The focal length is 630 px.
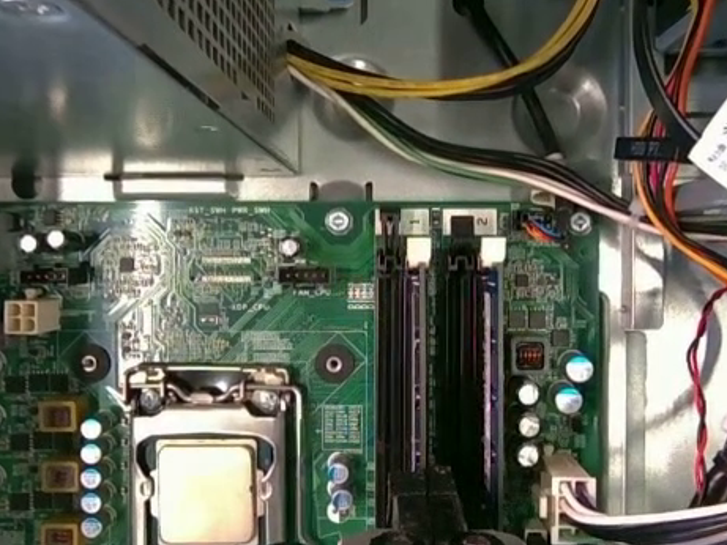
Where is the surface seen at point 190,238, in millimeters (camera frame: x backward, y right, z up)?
(-191, -52, 10)

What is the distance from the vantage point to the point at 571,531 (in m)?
0.162

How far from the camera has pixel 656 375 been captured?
19.4 cm

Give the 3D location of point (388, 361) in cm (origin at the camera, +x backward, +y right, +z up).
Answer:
(-17.1, 0.7, -2.4)

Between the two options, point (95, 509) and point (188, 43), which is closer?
point (188, 43)

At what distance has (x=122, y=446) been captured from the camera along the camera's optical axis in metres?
0.191

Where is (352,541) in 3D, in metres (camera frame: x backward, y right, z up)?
(-0.115, -0.002, -0.049)

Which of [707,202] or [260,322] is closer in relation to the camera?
[707,202]

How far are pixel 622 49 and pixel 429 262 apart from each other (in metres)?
0.094

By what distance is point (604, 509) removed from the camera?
19.2cm

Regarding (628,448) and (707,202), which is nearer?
(707,202)

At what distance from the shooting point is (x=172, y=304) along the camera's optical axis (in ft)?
0.629

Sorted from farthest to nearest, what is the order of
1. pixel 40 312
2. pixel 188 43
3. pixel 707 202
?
pixel 40 312 > pixel 707 202 > pixel 188 43

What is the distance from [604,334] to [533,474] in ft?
0.161

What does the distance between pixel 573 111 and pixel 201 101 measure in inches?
5.19

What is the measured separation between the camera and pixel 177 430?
18.7cm

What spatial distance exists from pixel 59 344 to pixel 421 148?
0.125 metres

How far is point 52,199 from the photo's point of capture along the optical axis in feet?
0.643

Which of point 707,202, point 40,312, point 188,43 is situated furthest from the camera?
point 40,312

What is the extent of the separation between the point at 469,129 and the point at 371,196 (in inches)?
1.44

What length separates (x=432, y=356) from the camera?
0.176 m

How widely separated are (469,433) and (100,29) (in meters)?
0.141

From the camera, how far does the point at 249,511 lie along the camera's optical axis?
0.613ft
